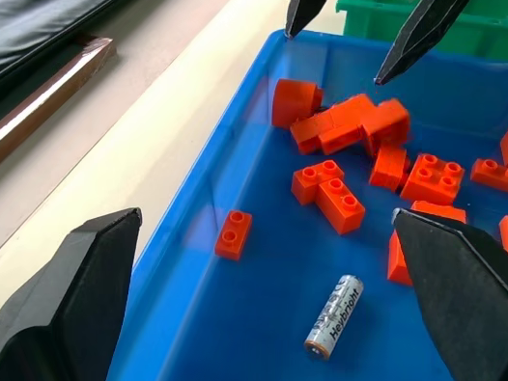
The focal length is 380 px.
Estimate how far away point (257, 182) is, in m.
0.271
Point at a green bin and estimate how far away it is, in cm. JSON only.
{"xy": [486, 32], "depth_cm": 28.3}
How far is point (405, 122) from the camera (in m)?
0.261
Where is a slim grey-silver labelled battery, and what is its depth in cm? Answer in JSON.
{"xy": [325, 332], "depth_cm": 19.2}
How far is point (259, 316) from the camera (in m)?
0.208
